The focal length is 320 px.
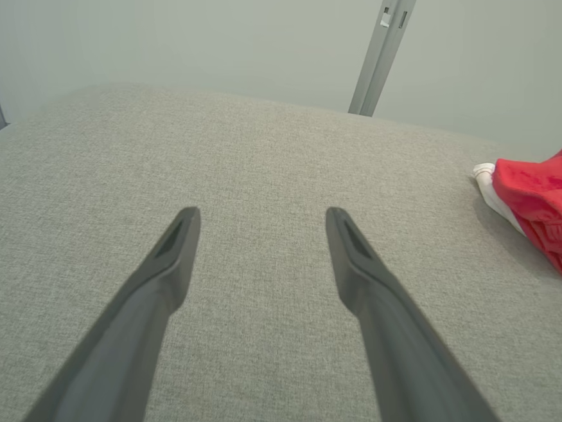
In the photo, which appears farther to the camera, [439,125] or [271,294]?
[439,125]

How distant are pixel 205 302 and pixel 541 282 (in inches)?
10.67

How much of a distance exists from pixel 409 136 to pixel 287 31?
43.0 cm

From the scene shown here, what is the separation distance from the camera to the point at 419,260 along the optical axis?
0.262 meters

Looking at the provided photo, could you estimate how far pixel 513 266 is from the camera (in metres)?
0.276

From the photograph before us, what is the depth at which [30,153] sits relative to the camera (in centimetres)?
28.2

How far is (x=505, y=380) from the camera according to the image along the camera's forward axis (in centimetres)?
20.9

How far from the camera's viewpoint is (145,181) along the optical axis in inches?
10.69

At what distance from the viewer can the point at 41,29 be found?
68.2 cm

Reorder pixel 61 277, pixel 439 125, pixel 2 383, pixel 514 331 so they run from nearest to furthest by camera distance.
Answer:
pixel 2 383 → pixel 61 277 → pixel 514 331 → pixel 439 125

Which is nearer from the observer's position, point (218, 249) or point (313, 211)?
point (218, 249)

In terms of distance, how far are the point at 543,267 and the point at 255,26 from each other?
69.3cm

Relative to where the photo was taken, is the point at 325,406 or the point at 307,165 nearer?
the point at 325,406

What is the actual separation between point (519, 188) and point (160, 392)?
31.2 centimetres

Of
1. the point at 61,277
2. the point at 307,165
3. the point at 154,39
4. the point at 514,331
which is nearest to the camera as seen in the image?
the point at 61,277

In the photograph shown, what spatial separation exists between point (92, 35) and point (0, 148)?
22.55 inches

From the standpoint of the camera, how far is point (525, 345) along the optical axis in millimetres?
227

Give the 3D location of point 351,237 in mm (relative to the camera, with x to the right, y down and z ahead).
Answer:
(20, 7, 93)

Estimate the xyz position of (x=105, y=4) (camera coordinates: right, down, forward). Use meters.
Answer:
(-0.402, -0.475, 0.657)

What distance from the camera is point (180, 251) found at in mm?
83

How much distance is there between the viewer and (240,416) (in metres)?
0.169

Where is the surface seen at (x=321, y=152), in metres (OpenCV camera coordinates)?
(0.046, -0.068, 0.364)
